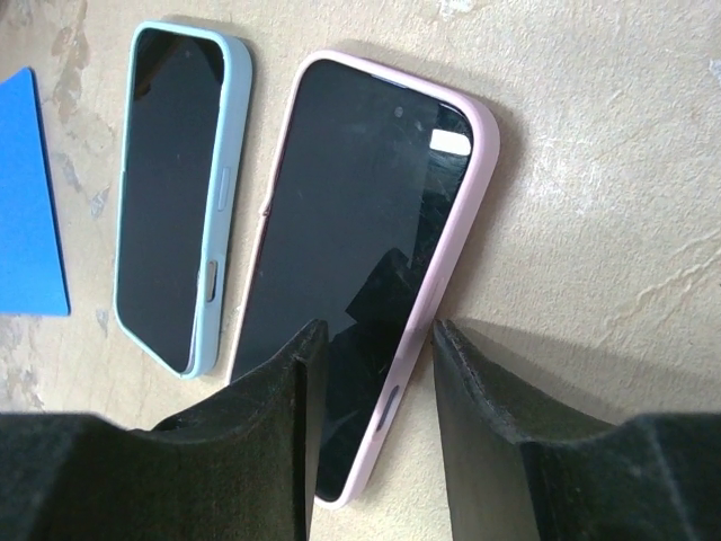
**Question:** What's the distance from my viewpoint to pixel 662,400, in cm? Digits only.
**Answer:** 11.6

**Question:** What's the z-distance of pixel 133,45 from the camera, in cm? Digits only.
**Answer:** 22.2

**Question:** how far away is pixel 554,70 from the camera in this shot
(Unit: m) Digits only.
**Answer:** 0.123

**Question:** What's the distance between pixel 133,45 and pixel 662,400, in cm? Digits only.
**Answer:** 24.4

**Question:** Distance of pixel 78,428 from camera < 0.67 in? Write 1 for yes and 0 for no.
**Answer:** 0

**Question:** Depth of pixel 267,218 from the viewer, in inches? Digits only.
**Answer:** 7.0

